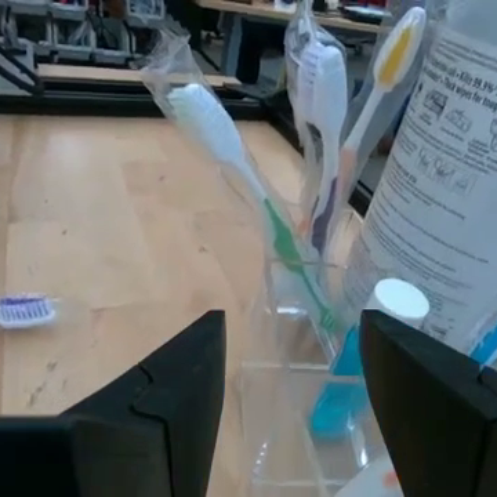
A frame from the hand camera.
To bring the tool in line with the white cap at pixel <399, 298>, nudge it right.
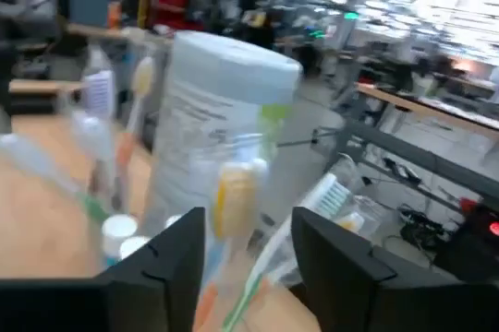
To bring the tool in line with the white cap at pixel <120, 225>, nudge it left.
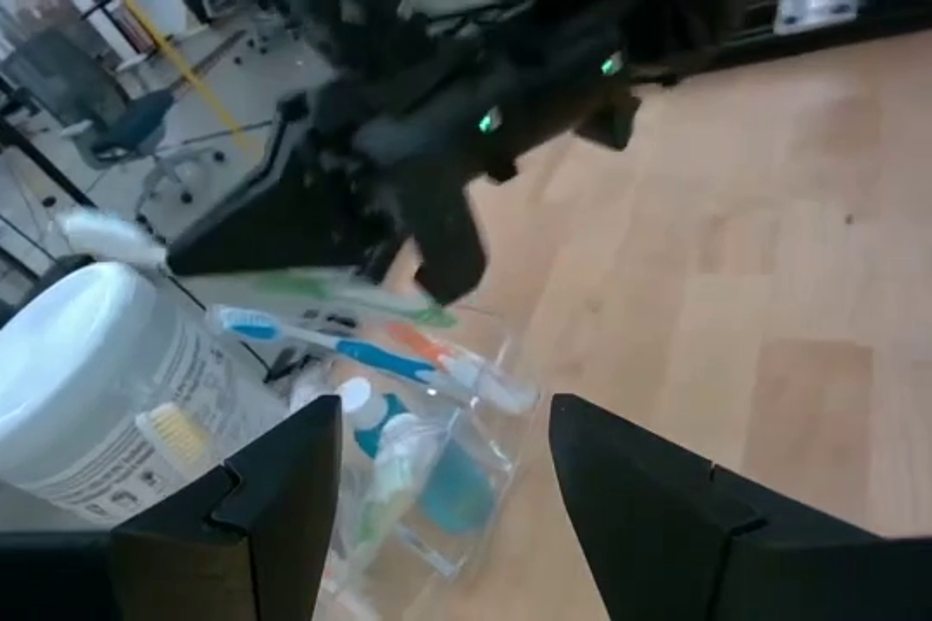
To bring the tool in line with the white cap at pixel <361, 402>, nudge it left.
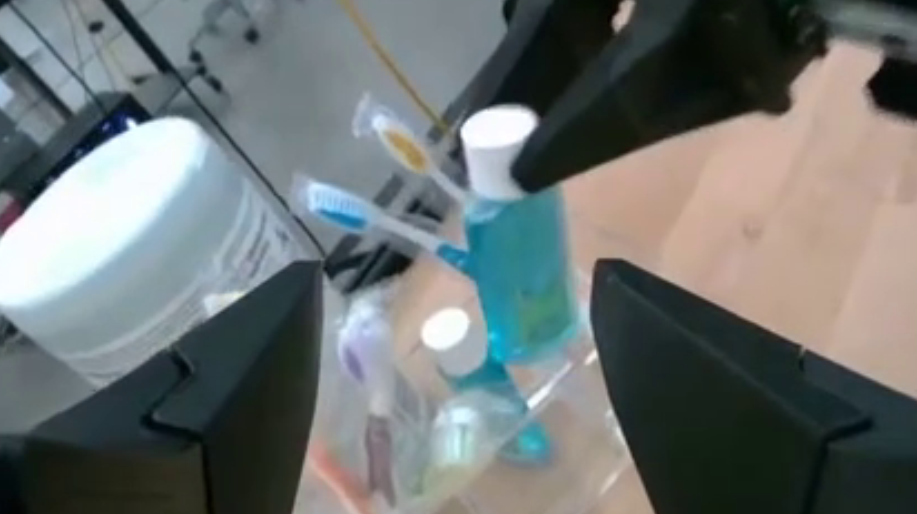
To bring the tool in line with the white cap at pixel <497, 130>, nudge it right.
